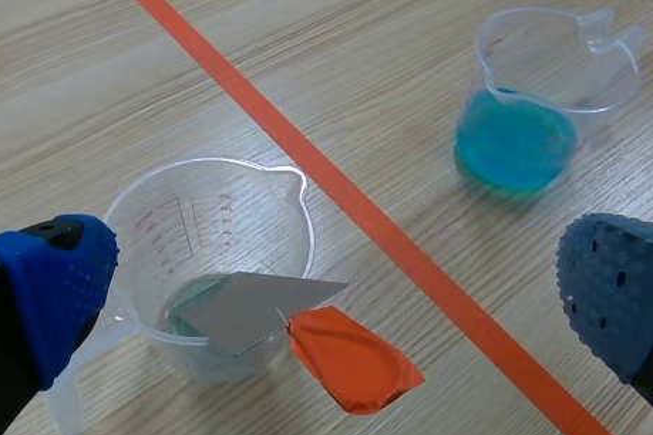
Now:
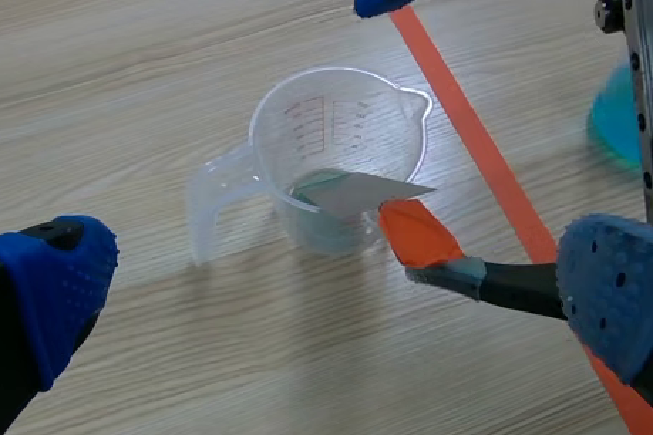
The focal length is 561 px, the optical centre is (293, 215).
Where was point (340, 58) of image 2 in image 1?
[186, 149]
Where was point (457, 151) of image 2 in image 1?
[338, 220]
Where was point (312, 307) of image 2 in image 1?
out of view
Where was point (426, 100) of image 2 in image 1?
[297, 176]
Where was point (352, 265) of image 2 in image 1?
[260, 383]
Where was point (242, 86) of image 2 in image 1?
[78, 203]
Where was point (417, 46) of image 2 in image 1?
[265, 119]
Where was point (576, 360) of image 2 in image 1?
[532, 418]
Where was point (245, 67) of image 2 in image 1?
[77, 181]
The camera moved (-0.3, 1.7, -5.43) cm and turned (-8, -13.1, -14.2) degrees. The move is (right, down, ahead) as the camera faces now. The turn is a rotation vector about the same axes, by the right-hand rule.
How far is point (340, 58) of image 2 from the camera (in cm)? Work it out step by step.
Match in image 1: (186, 149)
Lens distortion: small
Without the rotation = (186, 149) rotated by (8, 13.1, 14.2) degrees = (343, 61)
Shift in x = 343 - 340 = 3 px, too small to triangulate
Depth by eye ≈ 43.0 cm
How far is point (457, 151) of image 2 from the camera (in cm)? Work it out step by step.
Match in image 1: (338, 220)
Lens distortion: small
Without the rotation = (338, 220) rotated by (8, 13.1, 14.2) degrees = (479, 168)
Shift in x = 479 - 457 = 22 px
Pixels from centre = 479 - 293 = 186 px
Depth = (focal length · move right - pixels from centre · move ahead) / shift = (561 · (-0.3) - 186 · (-5.43)) / 22 = (-168.3 - (-1009.98)) / 22 = 841.68 / 22 = 38.3 cm
